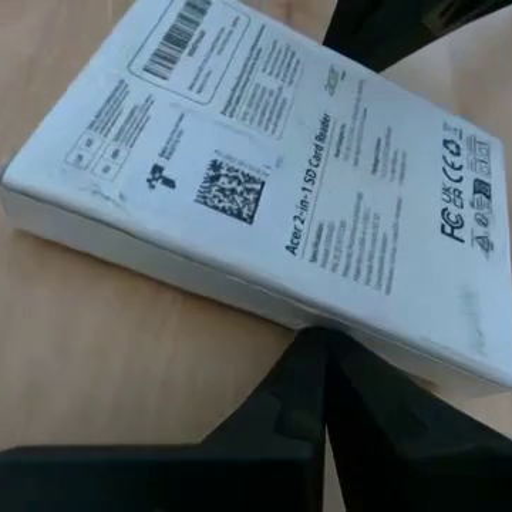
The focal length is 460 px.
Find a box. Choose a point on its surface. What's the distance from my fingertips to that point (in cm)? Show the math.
Where the fingertips would meet: pixel (318, 341), depth ~ 11.0 cm
Box: pixel (286, 306), depth ~ 9.4 cm
Ahead = object depth - fingertip depth = 9.4 - 11.0 = -1.6 cm
Right of the fingertips ~ -0.8 cm
Down from the fingertips ~ -1.0 cm
Total distance = sqrt(ahead**2 + right**2 + down**2) = sqrt((-1.6)**2 + (-0.8)**2 + (-1.0)**2) = 2.0 cm
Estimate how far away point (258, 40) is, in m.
0.12
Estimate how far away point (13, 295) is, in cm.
9.3
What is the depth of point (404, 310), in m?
0.10
